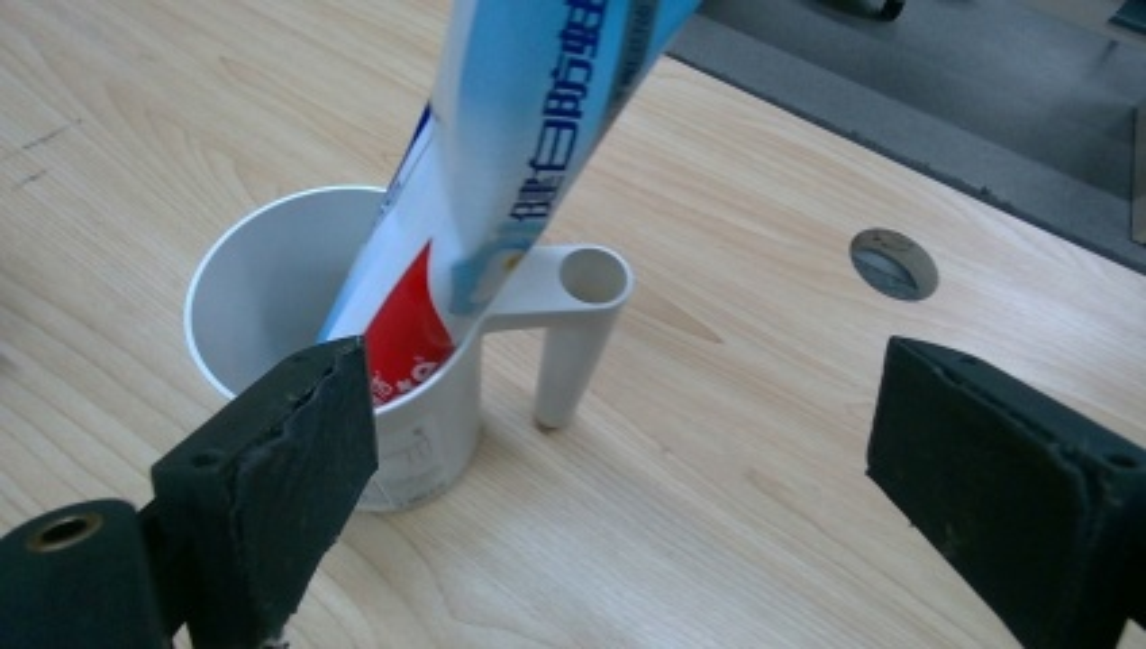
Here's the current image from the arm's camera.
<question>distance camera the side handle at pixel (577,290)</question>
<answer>Approximately 17.3 cm.</answer>
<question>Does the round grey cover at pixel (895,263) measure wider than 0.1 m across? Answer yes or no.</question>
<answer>no</answer>
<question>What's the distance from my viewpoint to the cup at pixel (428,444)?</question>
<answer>I'd say 17.1 cm.</answer>
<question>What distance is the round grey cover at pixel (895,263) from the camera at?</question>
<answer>Estimated at 33.5 cm.</answer>
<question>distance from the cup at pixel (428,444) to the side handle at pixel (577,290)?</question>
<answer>It's about 6.3 cm.</answer>
